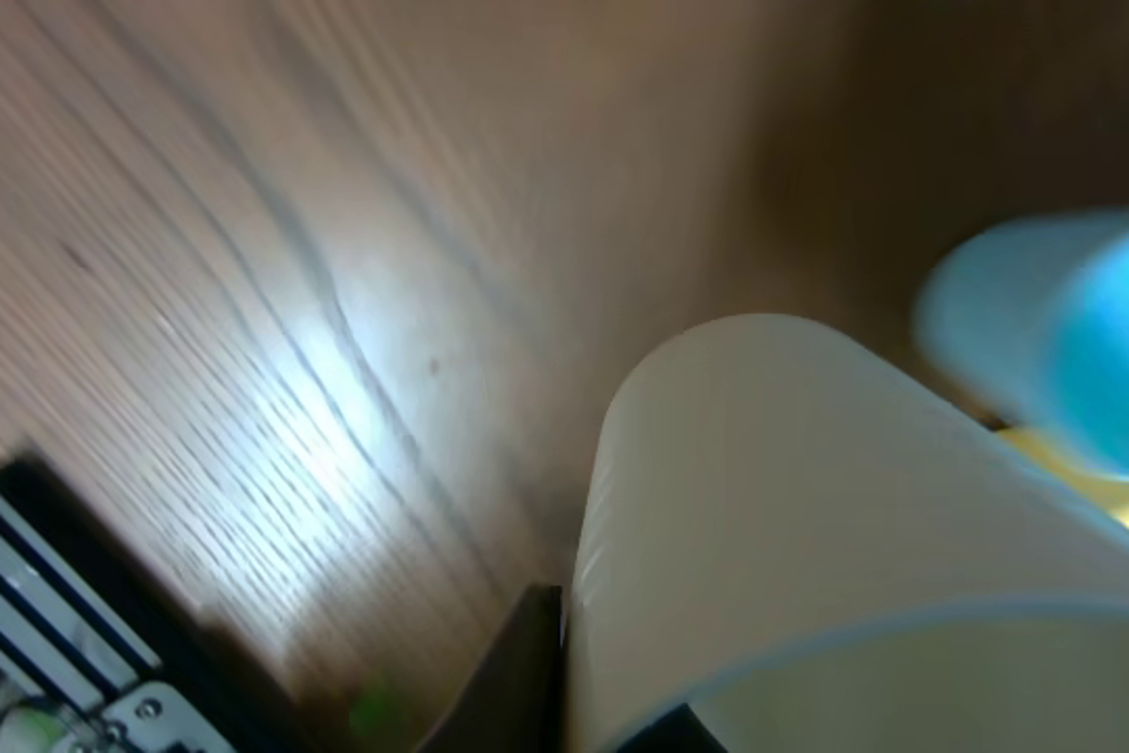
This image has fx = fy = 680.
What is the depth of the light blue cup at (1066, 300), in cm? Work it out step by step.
Physical size ≈ 7.6 cm
Edges: (1066, 216), (1066, 450)
Size in the image = 450 - 216 = 234 px
Depth = focal length · physical size / size in the image = 680 · 7.6 / 234 = 22.1 cm
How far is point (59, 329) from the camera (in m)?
0.274
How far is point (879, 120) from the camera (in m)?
0.261
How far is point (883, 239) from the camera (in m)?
0.272
